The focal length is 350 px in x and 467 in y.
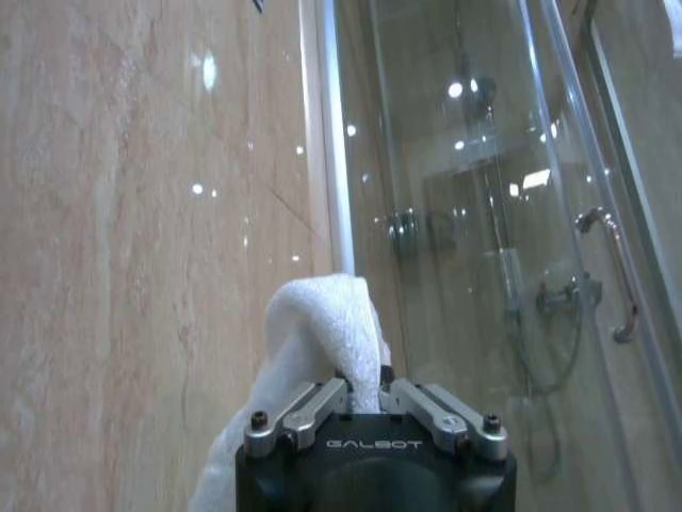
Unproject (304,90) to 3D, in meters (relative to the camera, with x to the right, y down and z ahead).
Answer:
(-0.081, -0.227, 0.630)

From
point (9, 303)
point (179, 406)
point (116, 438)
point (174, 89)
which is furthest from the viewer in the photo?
point (174, 89)

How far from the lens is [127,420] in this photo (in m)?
0.22

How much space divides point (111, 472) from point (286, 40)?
1.740 feet

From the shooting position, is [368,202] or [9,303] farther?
[368,202]

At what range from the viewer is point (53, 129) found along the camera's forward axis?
0.21 m

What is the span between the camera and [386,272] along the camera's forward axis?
64.2 cm

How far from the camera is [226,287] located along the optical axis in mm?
331

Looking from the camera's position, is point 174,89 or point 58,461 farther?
point 174,89

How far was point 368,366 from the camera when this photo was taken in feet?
0.52

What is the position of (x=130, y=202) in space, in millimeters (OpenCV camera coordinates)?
(-157, -29, 247)

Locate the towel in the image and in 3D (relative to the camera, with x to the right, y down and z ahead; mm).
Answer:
(319, 342), at (-15, 32, 171)

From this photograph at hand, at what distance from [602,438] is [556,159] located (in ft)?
1.05

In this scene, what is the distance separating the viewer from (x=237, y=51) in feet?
1.39

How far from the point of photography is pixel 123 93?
256 mm

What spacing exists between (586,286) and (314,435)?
53.2 centimetres

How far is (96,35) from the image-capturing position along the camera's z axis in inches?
9.62

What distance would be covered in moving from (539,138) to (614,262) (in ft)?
0.63
